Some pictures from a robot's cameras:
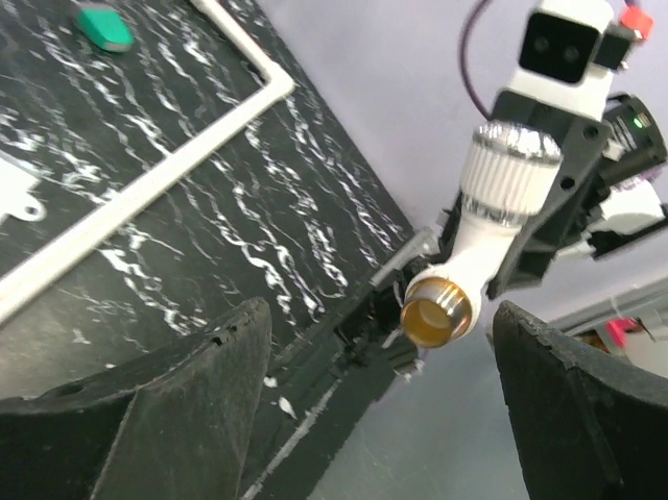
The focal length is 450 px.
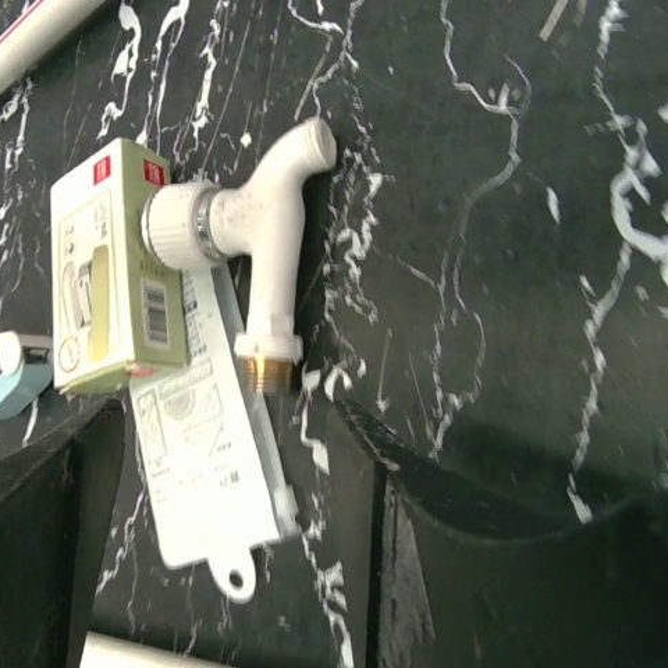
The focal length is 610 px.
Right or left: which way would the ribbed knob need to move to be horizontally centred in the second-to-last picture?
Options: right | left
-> left
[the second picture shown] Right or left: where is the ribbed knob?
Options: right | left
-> left
